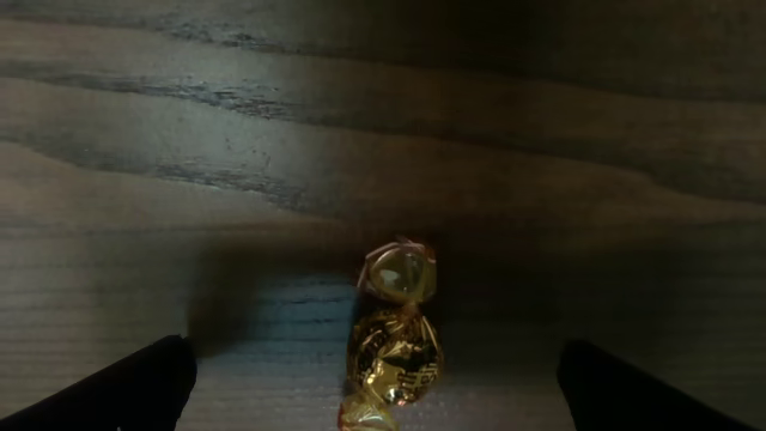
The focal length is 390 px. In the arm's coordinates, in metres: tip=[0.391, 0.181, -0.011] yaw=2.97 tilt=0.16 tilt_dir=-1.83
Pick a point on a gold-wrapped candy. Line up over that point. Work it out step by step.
Gold-wrapped candy: at (395, 335)
Spot straight below the gripper: (381, 339)
Offset right in the picture: about 0.004 m
Offset up in the picture: about 0.009 m
Picture right, in the arm's axes = (cos(yaw), sin(yaw)) = (cos(2.97), sin(2.97)) = (-0.985, 0.171)
Picture up, in the arm's axes = (-sin(yaw), cos(yaw)) = (-0.171, -0.985)
Move = offset right * picture right + offset up * picture up = 0.004 * (-0.985, 0.171) + 0.009 * (-0.171, -0.985) = (-0.005, -0.008) m
New position = tip + move = (0.391, 0.181) + (-0.005, -0.008) = (0.386, 0.173) m
Distance to move = sqrt((-0.005)^2 + (-0.008)^2) = 0.009 m
Lined up to begin with (within 0.02 m)? 0.009 < 0.02, so yes
